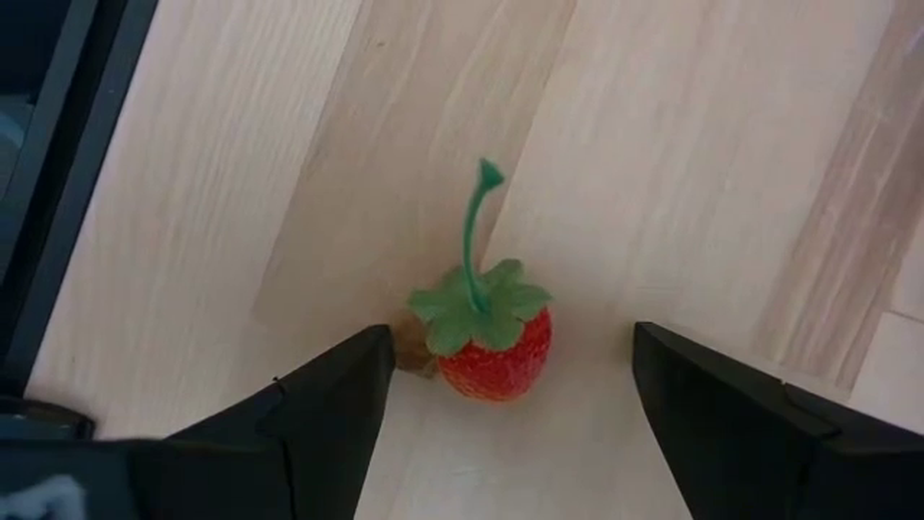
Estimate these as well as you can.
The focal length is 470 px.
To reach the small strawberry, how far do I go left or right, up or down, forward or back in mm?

7 millimetres to the left, 16 millimetres up, 16 millimetres back

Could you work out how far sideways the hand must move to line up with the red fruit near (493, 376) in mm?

5 millimetres to the left

